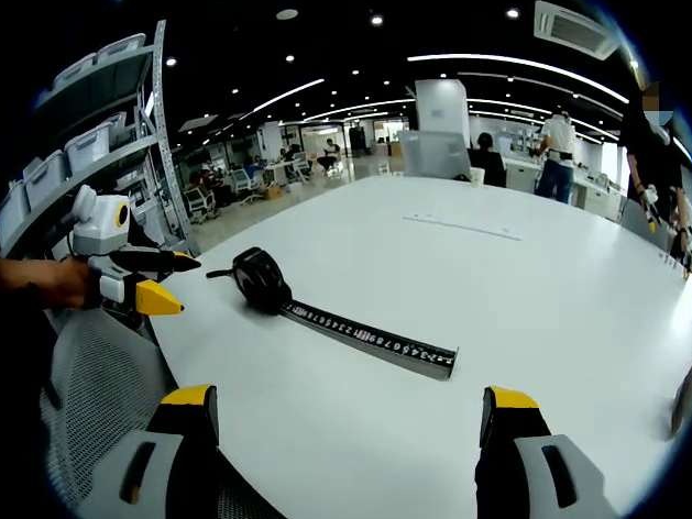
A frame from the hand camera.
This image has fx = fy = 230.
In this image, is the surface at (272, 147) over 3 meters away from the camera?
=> yes
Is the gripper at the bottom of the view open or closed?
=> The gripper is open, with its two fingers well apart.
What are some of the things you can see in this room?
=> Tape measure, table, shelves, bins, chairs, people
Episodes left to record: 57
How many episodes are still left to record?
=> 57 episodes
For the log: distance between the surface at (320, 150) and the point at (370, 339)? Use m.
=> 5.70 meters
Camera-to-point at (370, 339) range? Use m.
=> 0.24 meters
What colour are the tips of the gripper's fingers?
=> Yellow
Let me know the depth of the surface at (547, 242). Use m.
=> 0.39 meters
